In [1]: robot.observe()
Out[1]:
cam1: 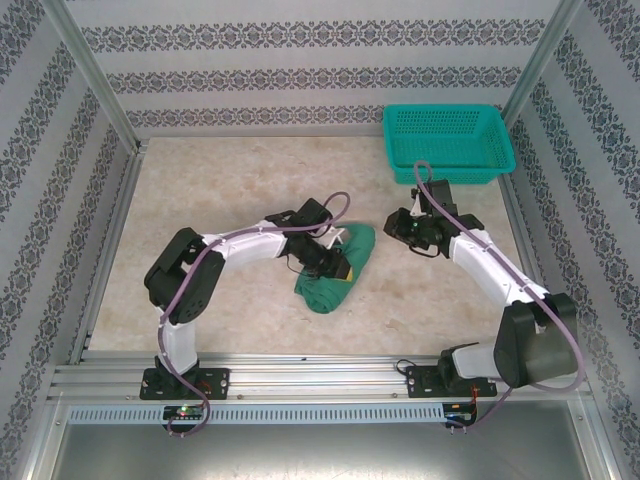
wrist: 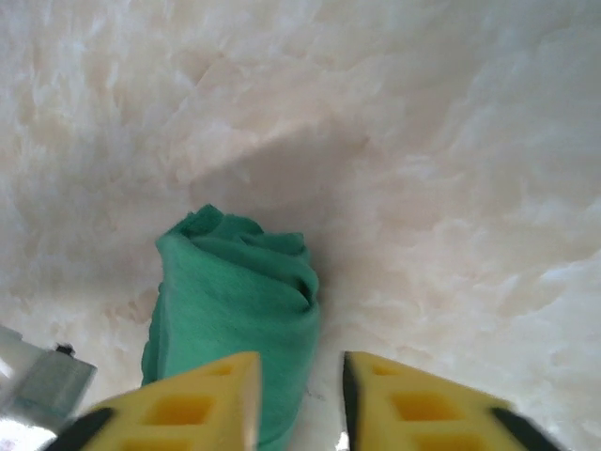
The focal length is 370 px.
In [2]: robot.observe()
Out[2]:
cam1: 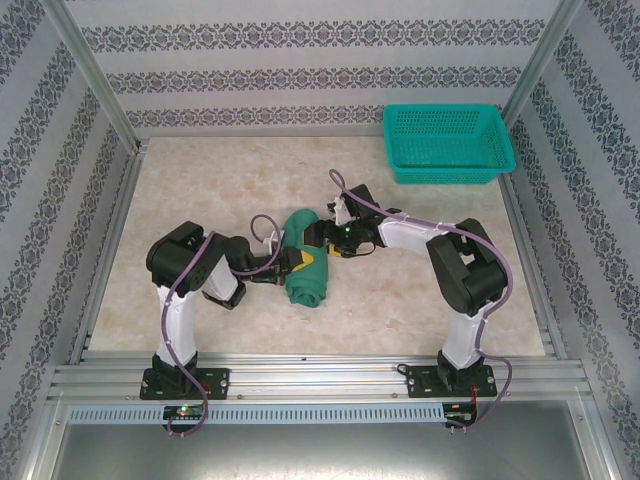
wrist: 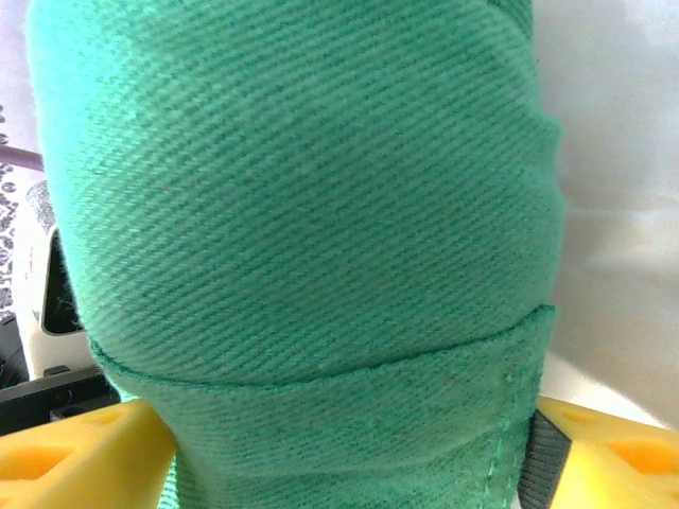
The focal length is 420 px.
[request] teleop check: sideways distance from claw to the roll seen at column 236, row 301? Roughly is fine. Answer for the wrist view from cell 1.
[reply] Maybe 3 centimetres left.
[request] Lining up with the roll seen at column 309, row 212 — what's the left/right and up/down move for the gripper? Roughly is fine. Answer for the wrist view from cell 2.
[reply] Move 1 centimetre left and 5 centimetres up to align with the roll seen at column 309, row 212.
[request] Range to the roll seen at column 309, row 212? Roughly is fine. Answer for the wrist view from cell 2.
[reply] That's 6 centimetres.
